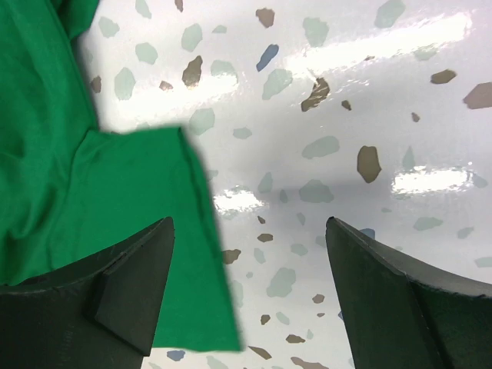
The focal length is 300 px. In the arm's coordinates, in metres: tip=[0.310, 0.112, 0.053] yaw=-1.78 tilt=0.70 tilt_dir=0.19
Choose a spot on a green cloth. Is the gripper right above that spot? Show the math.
Green cloth: at (81, 187)
Where the gripper would land: (270, 202)
Error right in the picture ~ -0.149 m
Error up in the picture ~ -0.001 m
Picture right, in the arm's axes = (cos(yaw), sin(yaw)) = (cos(-1.78), sin(-1.78)) = (-0.208, -0.978)
Picture up, in the arm's axes = (-sin(yaw), cos(yaw)) = (0.978, -0.208)
Move = error right * picture right + error up * picture up = -0.149 * (-0.208, -0.978) + (-0.001) * (0.978, -0.208) = (0.030, 0.146) m
Target = tip + move = (0.310, 0.112) + (0.030, 0.146) = (0.340, 0.258) m
Length of the move = sqrt(0.030**2 + 0.146**2) = 0.149 m
Lined up (within 0.02 m)? 0.149 >= 0.02, so no
